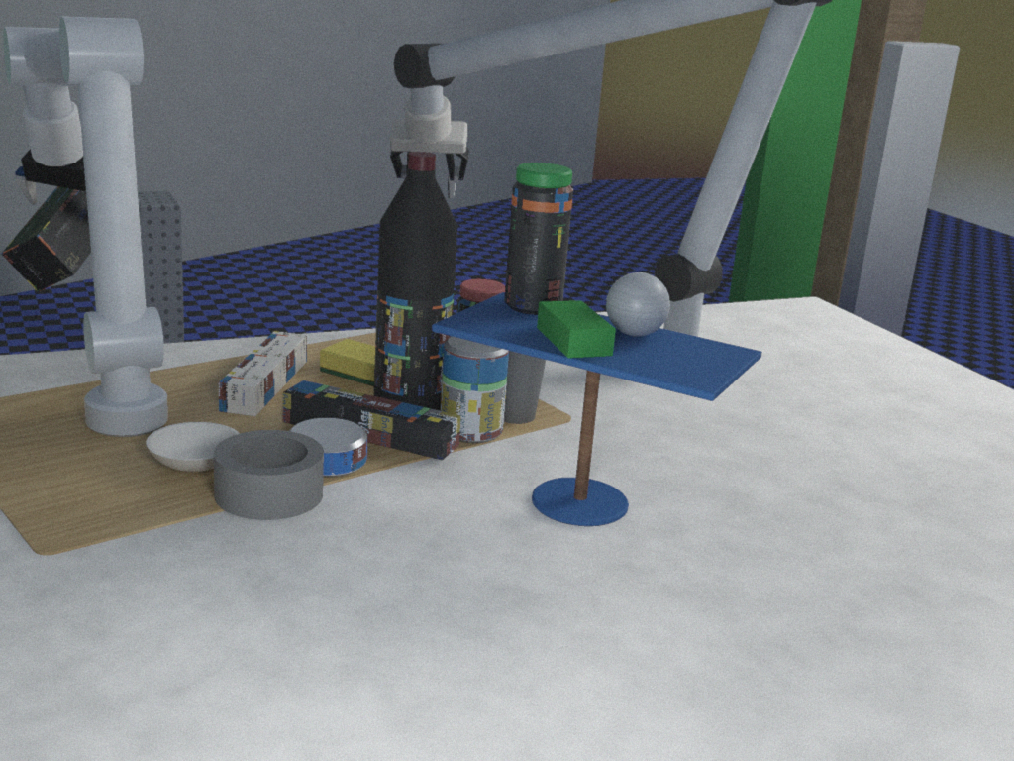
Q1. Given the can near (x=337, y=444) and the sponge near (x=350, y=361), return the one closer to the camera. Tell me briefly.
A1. Should be the can.

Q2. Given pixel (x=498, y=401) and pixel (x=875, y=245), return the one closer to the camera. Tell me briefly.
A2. Should be pixel (x=498, y=401).

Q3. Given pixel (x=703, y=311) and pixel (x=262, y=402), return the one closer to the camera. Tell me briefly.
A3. Should be pixel (x=262, y=402).

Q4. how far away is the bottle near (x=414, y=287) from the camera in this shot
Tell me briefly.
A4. The depth is 1.32 metres.

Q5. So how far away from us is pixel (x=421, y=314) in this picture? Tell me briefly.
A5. 1.33 metres, roughly.

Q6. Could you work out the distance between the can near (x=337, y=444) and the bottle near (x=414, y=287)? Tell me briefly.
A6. Best guess: 0.20 metres.

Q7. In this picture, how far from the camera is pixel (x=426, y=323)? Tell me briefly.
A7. 1.34 metres.

